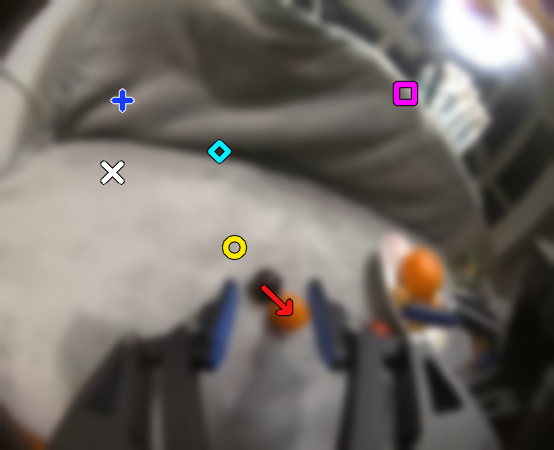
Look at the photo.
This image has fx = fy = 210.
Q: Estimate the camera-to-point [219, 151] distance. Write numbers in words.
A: twenty-two centimetres
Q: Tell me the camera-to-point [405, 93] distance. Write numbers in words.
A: eighteen centimetres
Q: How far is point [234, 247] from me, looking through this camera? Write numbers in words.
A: seventeen centimetres
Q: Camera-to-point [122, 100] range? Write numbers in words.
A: fourteen centimetres
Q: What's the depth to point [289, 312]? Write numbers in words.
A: fourteen centimetres
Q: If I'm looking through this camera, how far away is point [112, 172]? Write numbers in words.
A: fourteen centimetres
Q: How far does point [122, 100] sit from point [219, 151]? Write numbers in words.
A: thirteen centimetres
